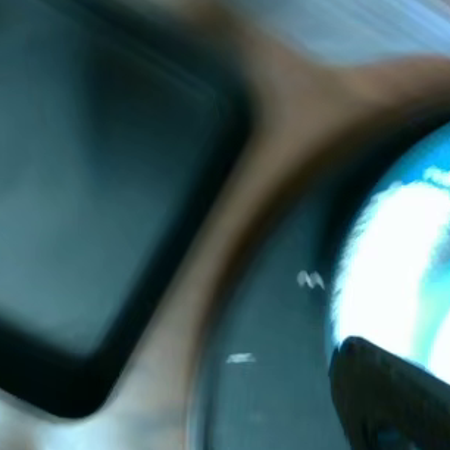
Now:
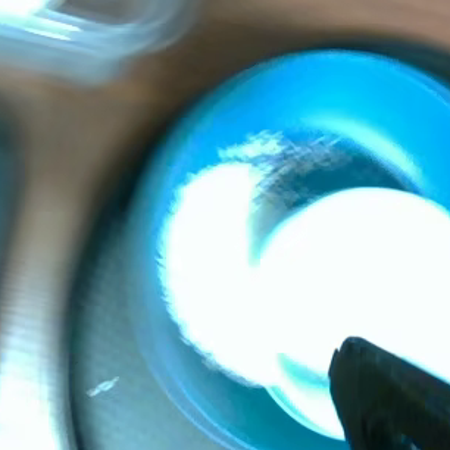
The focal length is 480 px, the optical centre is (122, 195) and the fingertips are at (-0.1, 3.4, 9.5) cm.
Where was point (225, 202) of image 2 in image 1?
[417, 221]
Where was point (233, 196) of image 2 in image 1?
[425, 217]
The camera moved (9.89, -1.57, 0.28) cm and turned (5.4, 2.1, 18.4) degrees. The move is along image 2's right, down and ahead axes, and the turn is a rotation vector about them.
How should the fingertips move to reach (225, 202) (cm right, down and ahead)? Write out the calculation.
Same point in image 1: (417, 221)
Lens distortion: small
Corrected for the turn = (417, 221) rotated by (-5.4, -2.1, -18.4) degrees = (394, 175)
Shift in x = 394 - 225 = 169 px
Pixels from centre = 394 - 122 = 272 px
Depth = (focal length * move right - pixels from centre * move ahead) / shift = (480 * 9.89 - 272 * 0.28) / 169 = (4747.2 - 76.16) / 169 = 4671.04 / 169 = 27.6 cm
Right of the camera = (x - centre x) * depth / focal length = (225 - 122) * 27.6 / 480 = 5.9 cm
Down from the camera = (y - centre y) * depth / focal length = (202 - 195) * 27.6 / 480 = 0.4 cm
Offset = (right, down, depth) - fingertips = (5.9, 0.4, 27.6) - (-0.1, 3.4, 9.5) = (6.0, -3.0, 18.1) cm
Is that point where the fingertips would close? no
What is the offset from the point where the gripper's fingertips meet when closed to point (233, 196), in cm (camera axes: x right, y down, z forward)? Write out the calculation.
Same point in image 1: (425, 217)
Lens distortion: small
Corrected for the turn = (425, 217) rotated by (-5.4, -2.1, -18.4) degrees = (400, 169)
Shift in x = 400 - 233 = 167 px
Pixels from centre = 400 - 122 = 278 px
Depth = (focal length * move right - pixels from centre * move ahead) / shift = (480 * 9.89 - 278 * 0.28) / 167 = (4747.2 - 77.84) / 167 = 4669.36 / 167 = 28.0 cm
Right of the camera = (x - centre x) * depth / focal length = (233 - 122) * 28.0 / 480 = 6.5 cm
Down from the camera = (y - centre y) * depth / focal length = (196 - 195) * 28.0 / 480 = 0.1 cm
Offset = (right, down, depth) - fingertips = (6.5, 0.1, 28.0) - (-0.1, 3.4, 9.5) = (6.6, -3.3, 18.5) cm
Is that point where the fingertips would close? no
